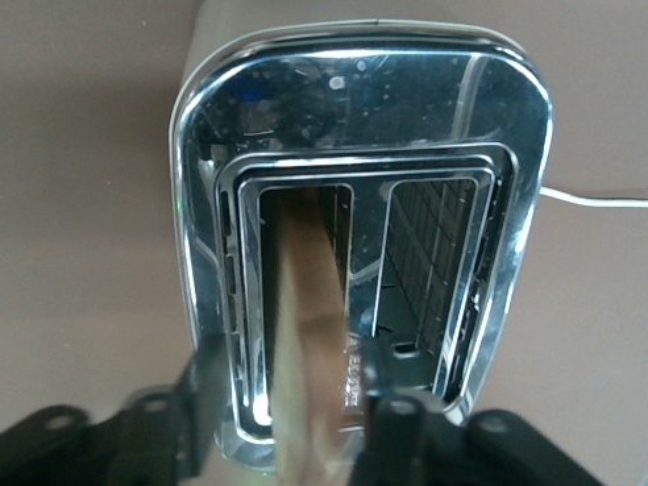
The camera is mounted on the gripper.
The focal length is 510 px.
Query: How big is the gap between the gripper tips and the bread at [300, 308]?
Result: About 2.5 cm
